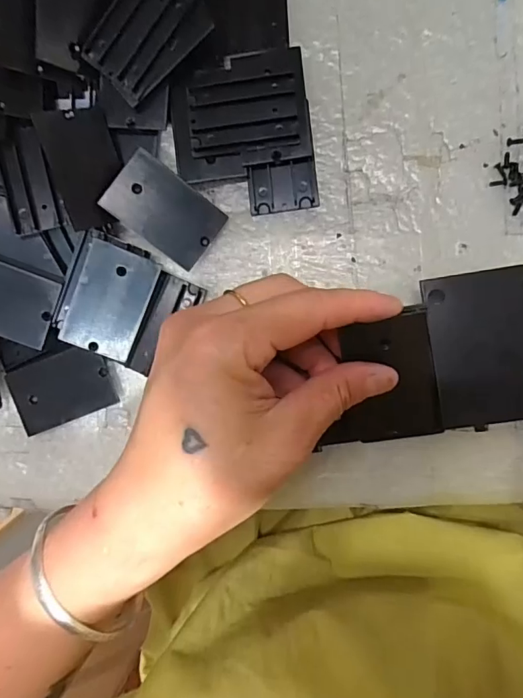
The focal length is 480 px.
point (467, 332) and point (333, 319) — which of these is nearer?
point (333, 319)

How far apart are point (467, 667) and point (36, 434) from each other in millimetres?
228

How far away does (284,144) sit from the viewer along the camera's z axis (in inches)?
9.42

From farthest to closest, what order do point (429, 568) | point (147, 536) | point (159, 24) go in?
1. point (429, 568)
2. point (159, 24)
3. point (147, 536)

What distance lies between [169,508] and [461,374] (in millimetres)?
151

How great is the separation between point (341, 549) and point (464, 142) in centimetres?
23.9

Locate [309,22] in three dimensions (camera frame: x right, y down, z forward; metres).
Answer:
(0.025, -0.169, 0.246)

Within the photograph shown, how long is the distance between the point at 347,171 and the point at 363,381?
0.120 metres

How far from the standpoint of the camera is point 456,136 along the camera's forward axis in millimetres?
241

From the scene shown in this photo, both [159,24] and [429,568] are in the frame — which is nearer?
[159,24]

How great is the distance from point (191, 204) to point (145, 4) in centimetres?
9.3

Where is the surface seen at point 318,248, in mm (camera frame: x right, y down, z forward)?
(30, -52, 248)

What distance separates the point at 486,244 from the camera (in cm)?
24.0

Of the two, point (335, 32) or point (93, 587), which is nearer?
point (93, 587)

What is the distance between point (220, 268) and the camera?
0.255 m

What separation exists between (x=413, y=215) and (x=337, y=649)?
19.9cm

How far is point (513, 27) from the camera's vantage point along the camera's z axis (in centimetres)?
23.8

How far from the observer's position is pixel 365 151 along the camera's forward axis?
0.805ft

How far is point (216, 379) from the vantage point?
15.8 centimetres

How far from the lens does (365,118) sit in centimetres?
24.5

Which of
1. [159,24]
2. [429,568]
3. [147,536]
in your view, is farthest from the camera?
[429,568]

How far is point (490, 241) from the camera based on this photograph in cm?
24.0

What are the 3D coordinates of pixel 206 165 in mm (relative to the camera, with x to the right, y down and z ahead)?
(-29, -95, 246)
